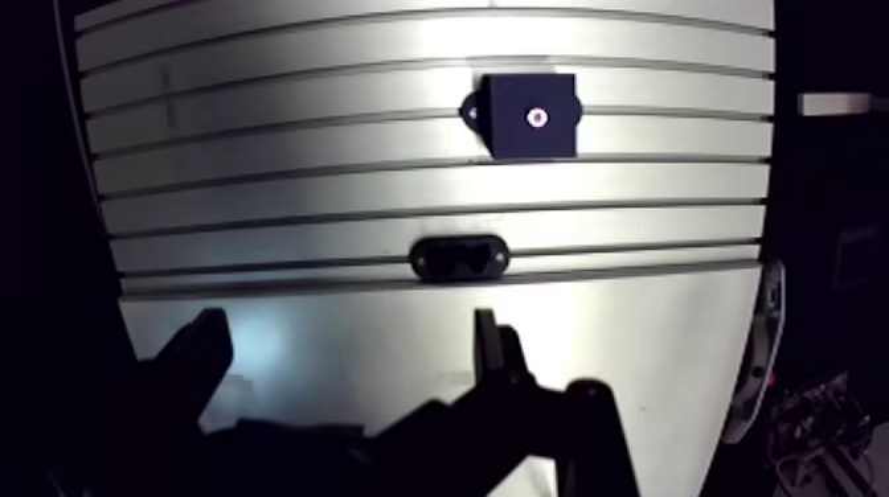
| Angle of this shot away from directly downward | 18° |
